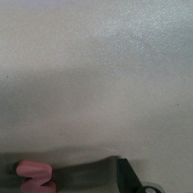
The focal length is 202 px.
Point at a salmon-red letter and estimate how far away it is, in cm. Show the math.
Location: (36, 184)
Edge pixels: (21, 187), (49, 179)
Apparent size = √((49 − 21)² + (187 − 179)²) = 29 px
Physical size ≈ 2.1 cm
Depth = focal length × physical size / apparent size = 202 × 2.1 / 29 = 14.6 cm
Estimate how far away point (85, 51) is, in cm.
13.8
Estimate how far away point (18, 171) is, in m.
0.14
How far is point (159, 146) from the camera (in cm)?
14.7
